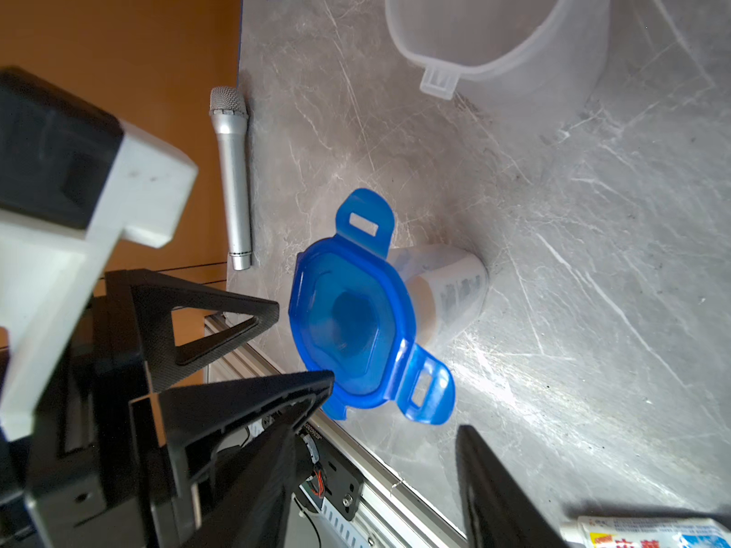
Operator: How far from the camera would you say the spot at pixel (135, 504) is, in m? Round it.
Robot: Roughly 0.10 metres
Operator: Is the spot at pixel (110, 232) further back in the scene than the spot at pixel (111, 39)? True or false?
Robot: False
Operator: does the spot at pixel (650, 425) sit further than 0.4 metres away from the lens
True or false?
Robot: False
Operator: Which has the lower depth value, the spot at pixel (706, 56) or the spot at pixel (115, 308)?
Robot: The spot at pixel (115, 308)
Operator: Could you estimate how far the spot at pixel (244, 212) is from the camera, in m? Round it.
Robot: Roughly 0.45 metres
